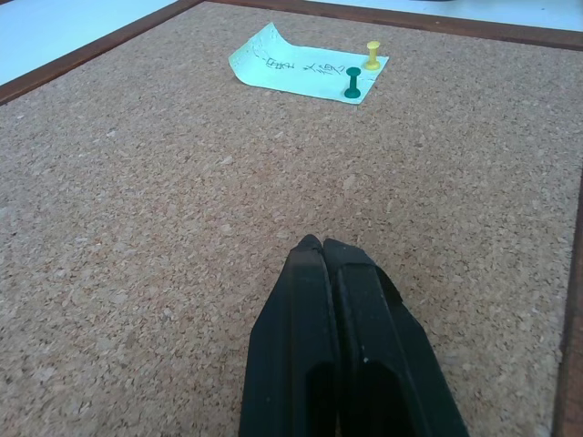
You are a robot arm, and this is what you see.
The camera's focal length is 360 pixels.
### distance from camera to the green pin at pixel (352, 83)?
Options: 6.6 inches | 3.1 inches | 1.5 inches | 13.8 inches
6.6 inches

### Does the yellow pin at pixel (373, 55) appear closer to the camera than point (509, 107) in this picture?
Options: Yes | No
No

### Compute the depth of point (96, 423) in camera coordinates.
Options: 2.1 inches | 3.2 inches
3.2 inches

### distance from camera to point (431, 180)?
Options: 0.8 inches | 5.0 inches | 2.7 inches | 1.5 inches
5.0 inches

